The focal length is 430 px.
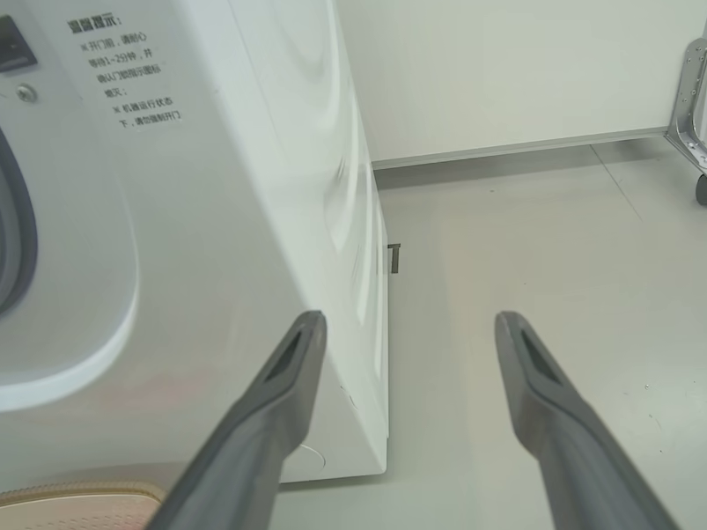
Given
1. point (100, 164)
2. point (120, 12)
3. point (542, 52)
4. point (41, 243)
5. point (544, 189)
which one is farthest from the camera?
point (544, 189)

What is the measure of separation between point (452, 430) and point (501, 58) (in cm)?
60.6

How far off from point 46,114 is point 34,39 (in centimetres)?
3.5

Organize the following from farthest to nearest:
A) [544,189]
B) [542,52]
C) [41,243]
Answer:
[544,189] → [542,52] → [41,243]

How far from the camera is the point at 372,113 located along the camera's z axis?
81.5 centimetres

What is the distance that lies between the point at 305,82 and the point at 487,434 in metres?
0.412

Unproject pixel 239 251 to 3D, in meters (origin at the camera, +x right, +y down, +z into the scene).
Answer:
(-0.062, -0.007, 0.245)

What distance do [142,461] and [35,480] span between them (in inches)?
5.63

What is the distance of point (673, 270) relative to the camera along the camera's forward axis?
24.04 inches

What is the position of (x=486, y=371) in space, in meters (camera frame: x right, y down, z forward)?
(0.173, 0.138, 0.550)

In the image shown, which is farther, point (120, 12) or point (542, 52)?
point (542, 52)

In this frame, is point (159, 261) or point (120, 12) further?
point (159, 261)

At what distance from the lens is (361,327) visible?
1.386 feet

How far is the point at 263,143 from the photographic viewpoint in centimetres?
22.8

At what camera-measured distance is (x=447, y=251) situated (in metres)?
0.751

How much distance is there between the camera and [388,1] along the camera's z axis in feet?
2.247

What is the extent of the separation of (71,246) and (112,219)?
0.130ft

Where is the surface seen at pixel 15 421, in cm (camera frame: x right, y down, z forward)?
(-28.4, 13.2, 37.6)

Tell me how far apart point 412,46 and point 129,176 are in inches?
25.08

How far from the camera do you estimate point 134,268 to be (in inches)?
10.80

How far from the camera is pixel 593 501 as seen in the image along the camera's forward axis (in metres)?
0.057

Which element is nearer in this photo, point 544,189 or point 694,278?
point 694,278

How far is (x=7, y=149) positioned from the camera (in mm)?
231
